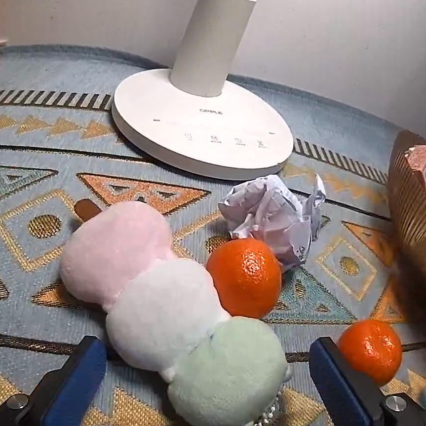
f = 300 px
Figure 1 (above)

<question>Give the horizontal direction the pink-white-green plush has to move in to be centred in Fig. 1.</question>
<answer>right</answer>
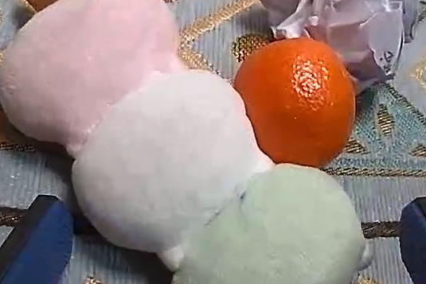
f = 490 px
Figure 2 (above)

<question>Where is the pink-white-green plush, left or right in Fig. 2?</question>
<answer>left</answer>
